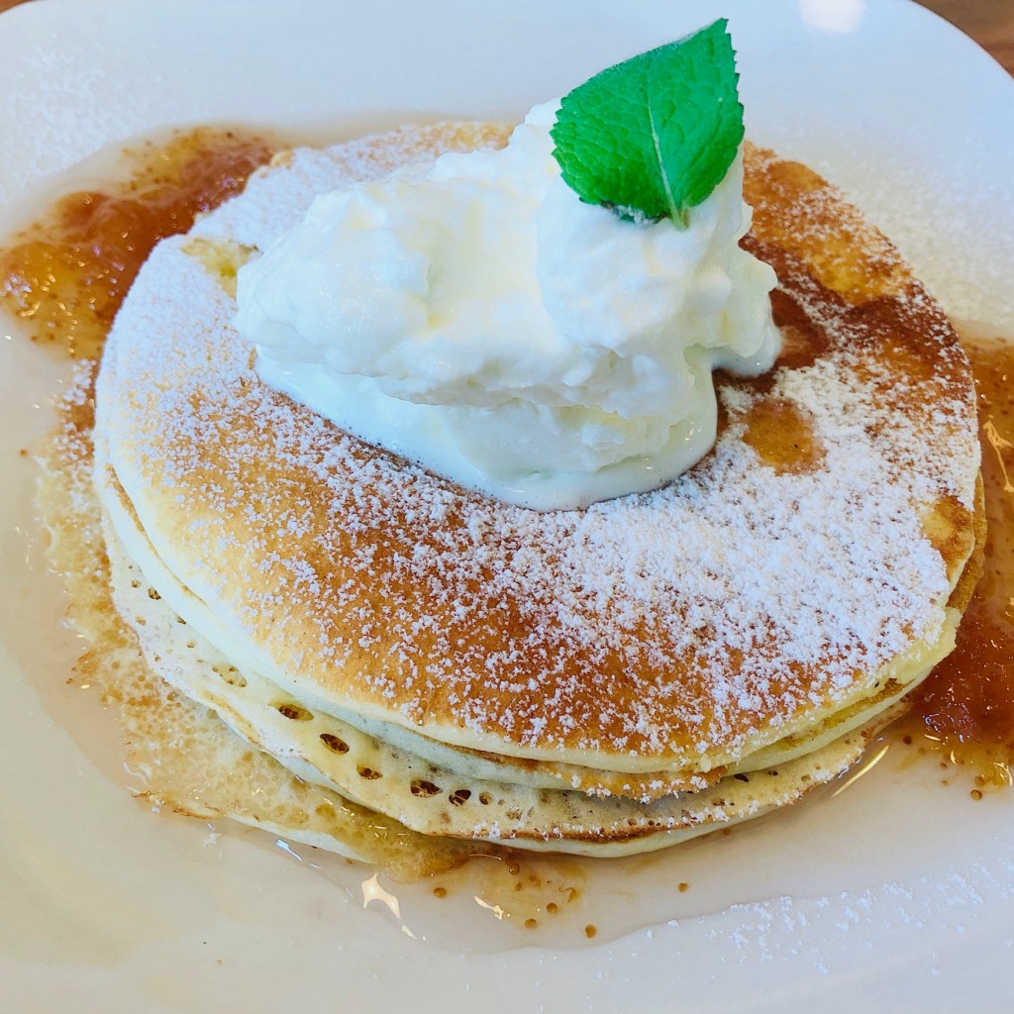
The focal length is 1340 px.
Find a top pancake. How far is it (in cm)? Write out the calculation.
Position in the image: (564, 587)
Edges: (102, 483), (972, 533)
Span in pixels = √((972 - 102)² + (533 - 483)²) = 871 px
True span ≈ 12.9 cm
Depth = focal length × true span / span in pixels = 1340 × 12.9 / 871 = 19.8 cm
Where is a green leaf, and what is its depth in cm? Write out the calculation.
Position in the image: (654, 128)
Edges: (577, 193), (733, 58)
Span in pixels = √((733 - 577)² + (193 - 58)²) = 206 px
True span ≈ 2.8 cm
Depth = focal length × true span / span in pixels = 1340 × 2.8 / 206 = 18.2 cm
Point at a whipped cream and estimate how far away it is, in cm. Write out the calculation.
Position in the image: (512, 323)
Edges: (241, 294), (775, 351)
Span in pixels = √((775 - 241)² + (351 - 294)²) = 537 px
True span ≈ 7.6 cm
Depth = focal length × true span / span in pixels = 1340 × 7.6 / 537 = 19.0 cm
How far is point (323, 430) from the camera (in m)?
0.209
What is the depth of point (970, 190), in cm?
28.9
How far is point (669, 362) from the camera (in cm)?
18.7
